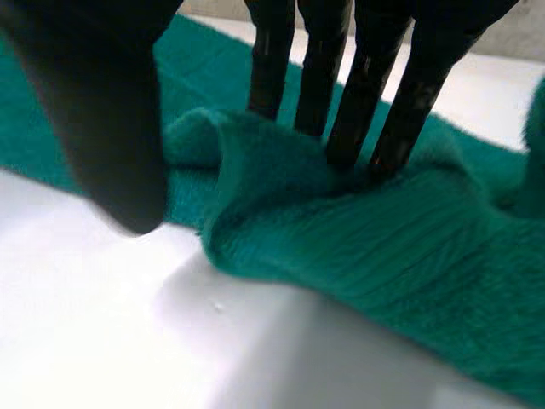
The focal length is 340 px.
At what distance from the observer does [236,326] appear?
0.679 ft

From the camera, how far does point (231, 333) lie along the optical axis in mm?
206

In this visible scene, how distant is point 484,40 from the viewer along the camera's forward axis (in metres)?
0.534

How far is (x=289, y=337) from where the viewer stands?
20.0 centimetres

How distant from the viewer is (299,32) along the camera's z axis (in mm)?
670

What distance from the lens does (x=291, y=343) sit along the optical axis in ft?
0.650

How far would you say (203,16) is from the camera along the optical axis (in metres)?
0.807

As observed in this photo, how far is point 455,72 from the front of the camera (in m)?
0.500
